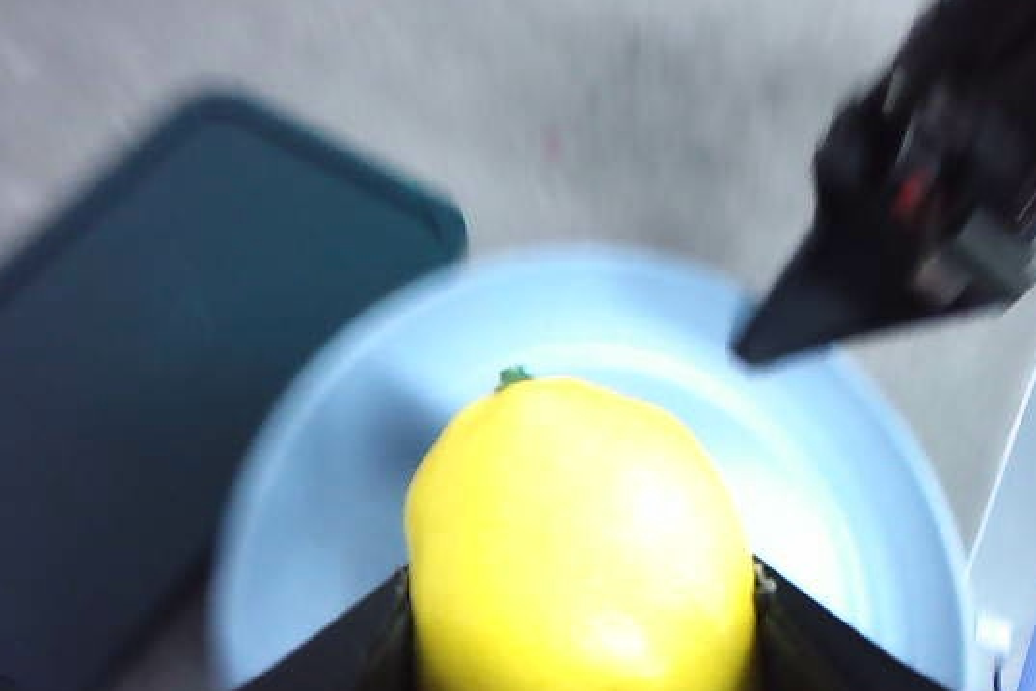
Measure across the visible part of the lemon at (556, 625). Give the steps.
Physical span ~ 4.2 cm
Endpoints: (414, 632), (754, 616)
Span in the image = sqrt((754 - 414)**2 + (632 - 616)**2) = 340 px
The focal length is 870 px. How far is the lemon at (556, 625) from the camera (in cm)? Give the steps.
Distance = focal length * physical span / span in the image = 870 * 4.2 / 340 = 10.7 cm
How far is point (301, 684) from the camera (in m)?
0.085
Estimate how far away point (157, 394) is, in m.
0.357
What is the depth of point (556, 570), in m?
0.103
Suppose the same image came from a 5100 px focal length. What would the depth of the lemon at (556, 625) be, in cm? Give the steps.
Distance = focal length * physical span / span in the image = 5100 * 4.2 / 340 = 63.0 cm
